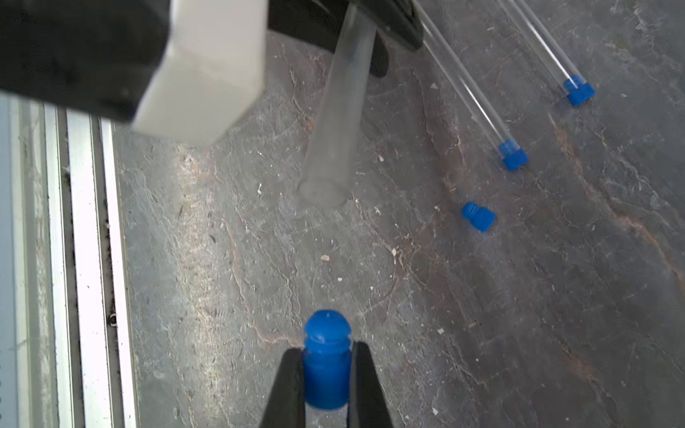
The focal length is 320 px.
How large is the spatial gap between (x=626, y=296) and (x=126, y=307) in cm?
39.1

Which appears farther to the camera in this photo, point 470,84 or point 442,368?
point 470,84

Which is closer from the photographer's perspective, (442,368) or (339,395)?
(339,395)

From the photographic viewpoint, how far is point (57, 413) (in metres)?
0.235

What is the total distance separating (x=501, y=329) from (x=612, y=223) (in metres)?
0.121

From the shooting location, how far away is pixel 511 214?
0.269 meters

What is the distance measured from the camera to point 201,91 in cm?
5.9

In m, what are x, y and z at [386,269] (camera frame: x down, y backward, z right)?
(0.040, -0.258, 0.034)

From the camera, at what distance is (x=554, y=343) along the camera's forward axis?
0.261 m

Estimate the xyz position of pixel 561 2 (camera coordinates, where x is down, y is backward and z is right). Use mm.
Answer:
(-178, -292, 195)

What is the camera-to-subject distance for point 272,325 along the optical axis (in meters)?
0.249

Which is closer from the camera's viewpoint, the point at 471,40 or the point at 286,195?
the point at 286,195

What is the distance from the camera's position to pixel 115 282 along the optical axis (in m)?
0.246

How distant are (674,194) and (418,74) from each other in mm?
223

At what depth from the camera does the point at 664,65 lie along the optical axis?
0.290m

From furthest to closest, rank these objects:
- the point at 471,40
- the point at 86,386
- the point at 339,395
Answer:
the point at 471,40 → the point at 86,386 → the point at 339,395

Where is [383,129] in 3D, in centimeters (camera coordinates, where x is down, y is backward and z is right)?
(-6.8, -27.0, 3.3)

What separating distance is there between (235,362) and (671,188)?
37.1cm

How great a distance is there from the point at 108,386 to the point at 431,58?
36.3cm

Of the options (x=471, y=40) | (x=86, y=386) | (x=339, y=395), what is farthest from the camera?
(x=471, y=40)

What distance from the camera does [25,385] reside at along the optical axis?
0.769 ft

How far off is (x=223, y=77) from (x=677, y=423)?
0.370 metres

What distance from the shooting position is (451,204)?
0.874 ft
